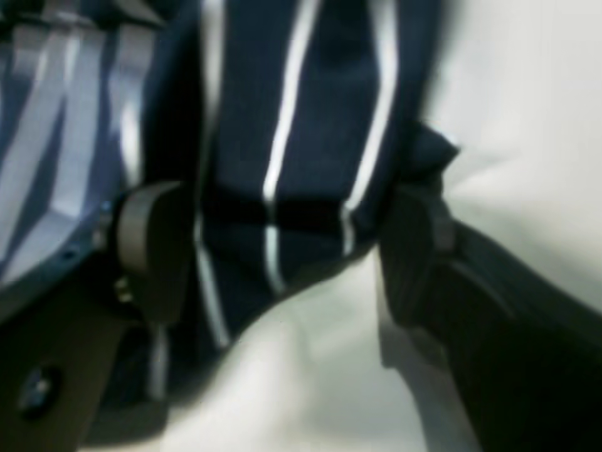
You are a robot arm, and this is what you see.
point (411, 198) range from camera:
8.4 cm
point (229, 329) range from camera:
10.7 cm
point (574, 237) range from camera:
11.1 cm
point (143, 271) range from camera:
7.7 cm
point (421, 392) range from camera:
11.1 cm
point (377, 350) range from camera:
11.6 cm
